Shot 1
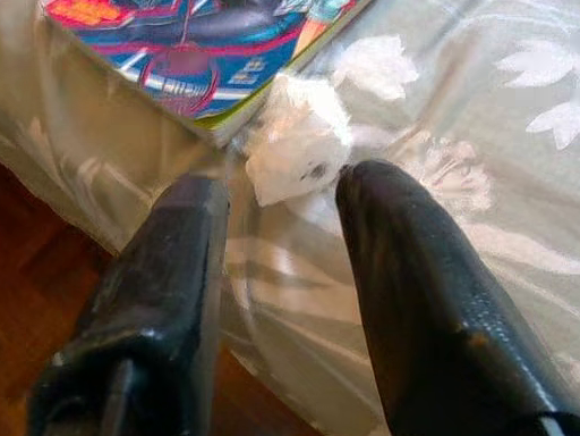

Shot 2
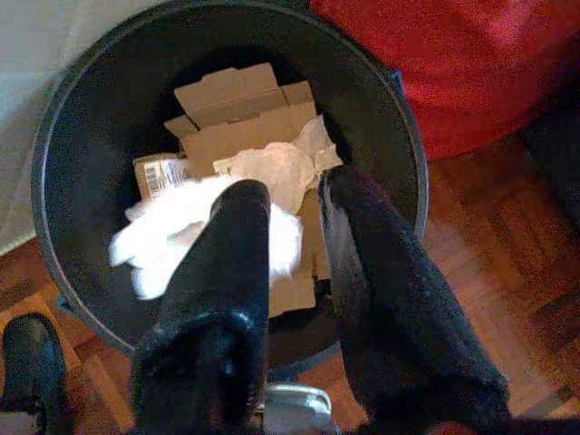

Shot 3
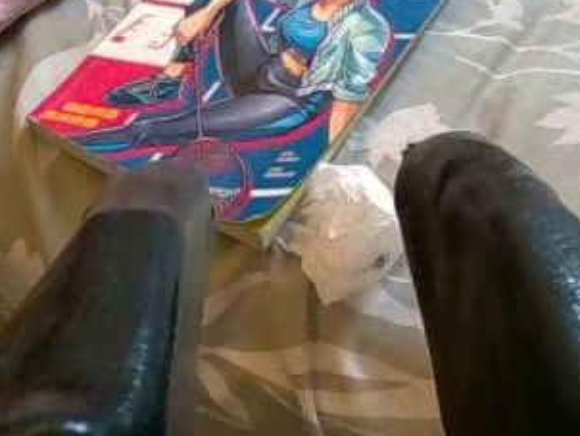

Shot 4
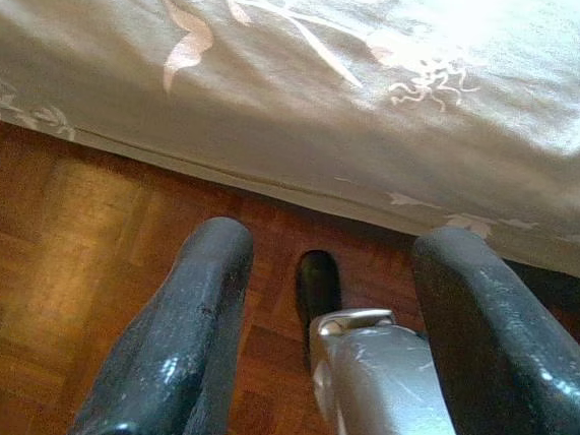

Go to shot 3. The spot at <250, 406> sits 37.4cm from the camera.
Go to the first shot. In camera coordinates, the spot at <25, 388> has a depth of 64.6cm.
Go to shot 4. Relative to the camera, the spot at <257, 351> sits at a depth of 67.2cm.
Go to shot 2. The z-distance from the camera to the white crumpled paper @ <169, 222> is 35.5cm.
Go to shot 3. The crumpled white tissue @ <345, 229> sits 32.6cm from the camera.
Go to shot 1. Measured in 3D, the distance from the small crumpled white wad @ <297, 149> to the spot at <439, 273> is 13.5cm.
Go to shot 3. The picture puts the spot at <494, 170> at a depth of 8.3cm.
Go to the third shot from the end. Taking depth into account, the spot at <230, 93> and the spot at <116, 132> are 11.3cm apart.
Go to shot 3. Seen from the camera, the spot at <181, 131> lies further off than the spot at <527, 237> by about 31.6cm.
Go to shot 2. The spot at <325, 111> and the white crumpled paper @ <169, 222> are 19.3cm apart.
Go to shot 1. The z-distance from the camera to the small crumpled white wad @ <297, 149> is 19.3cm.
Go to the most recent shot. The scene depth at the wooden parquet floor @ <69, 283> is 68.1cm.
